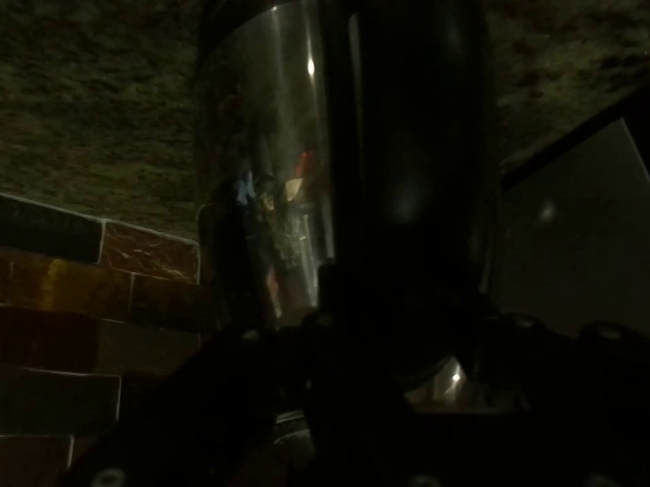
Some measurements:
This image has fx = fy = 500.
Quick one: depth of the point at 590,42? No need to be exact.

324 millimeters

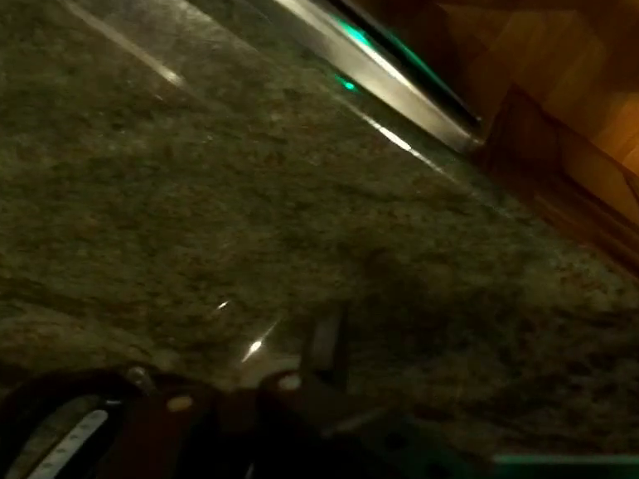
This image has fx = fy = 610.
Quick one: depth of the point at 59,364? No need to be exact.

579 millimeters

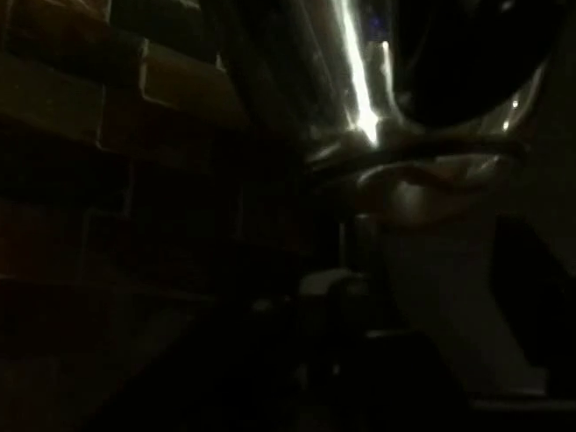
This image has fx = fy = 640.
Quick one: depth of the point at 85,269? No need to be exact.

434 millimeters

